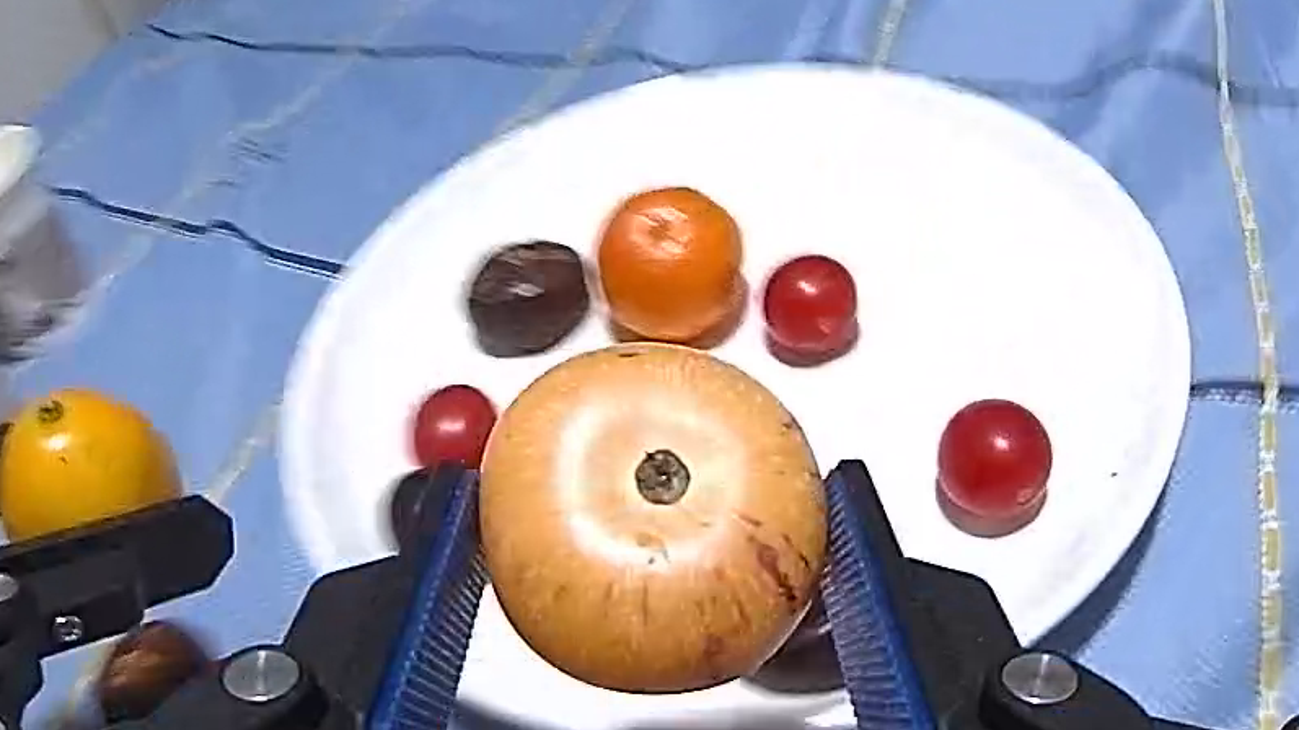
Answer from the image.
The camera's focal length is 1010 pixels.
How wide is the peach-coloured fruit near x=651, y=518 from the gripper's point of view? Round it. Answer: 4 centimetres
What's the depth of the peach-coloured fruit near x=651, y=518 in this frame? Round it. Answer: 11 centimetres
